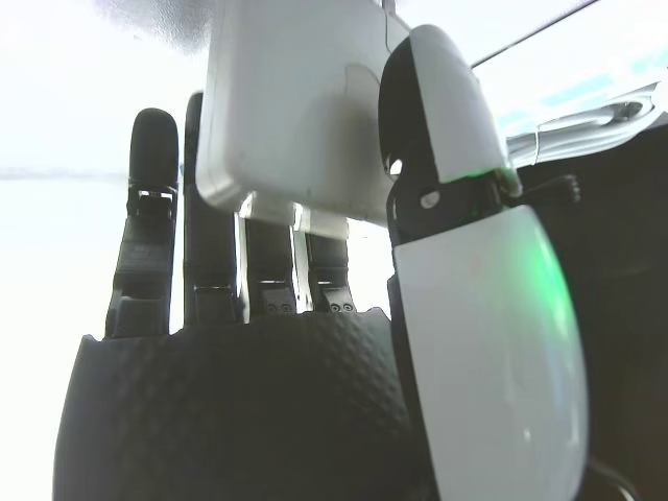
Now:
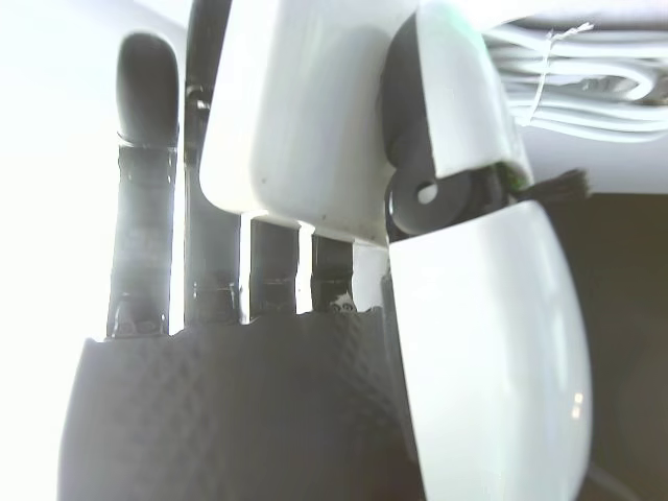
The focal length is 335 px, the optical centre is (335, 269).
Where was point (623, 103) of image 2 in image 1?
[596, 129]
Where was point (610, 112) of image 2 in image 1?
[589, 137]
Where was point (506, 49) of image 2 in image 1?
hidden
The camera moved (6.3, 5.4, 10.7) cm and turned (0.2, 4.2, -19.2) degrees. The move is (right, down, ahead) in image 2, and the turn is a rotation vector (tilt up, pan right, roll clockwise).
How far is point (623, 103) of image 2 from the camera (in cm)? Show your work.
Match in image 1: (596, 129)
Lens distortion: too large to triangulate
Estimated depth ~ 18.1 cm
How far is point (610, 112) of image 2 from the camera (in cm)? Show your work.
Match in image 1: (589, 137)
Lens distortion: too large to triangulate
Estimated depth ~ 18.4 cm
